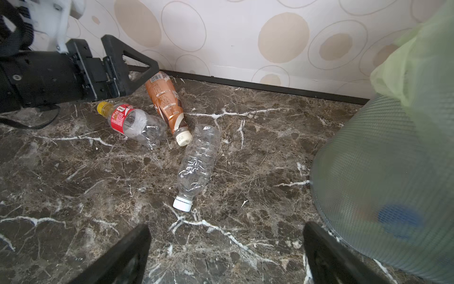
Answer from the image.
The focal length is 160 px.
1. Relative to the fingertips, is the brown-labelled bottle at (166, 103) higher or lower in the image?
The brown-labelled bottle at (166, 103) is higher in the image.
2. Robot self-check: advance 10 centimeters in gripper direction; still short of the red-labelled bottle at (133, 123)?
Yep
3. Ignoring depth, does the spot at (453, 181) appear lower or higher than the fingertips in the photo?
The spot at (453, 181) is higher in the photo.
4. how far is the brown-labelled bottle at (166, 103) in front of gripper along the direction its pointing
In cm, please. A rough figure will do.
Still 27 centimeters.
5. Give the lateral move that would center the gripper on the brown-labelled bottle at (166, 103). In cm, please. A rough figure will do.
Best guess: 12 centimeters left.
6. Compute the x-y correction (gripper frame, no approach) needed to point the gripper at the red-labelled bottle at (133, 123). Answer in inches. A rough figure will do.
Move the gripper 7 inches left and 1 inch down.
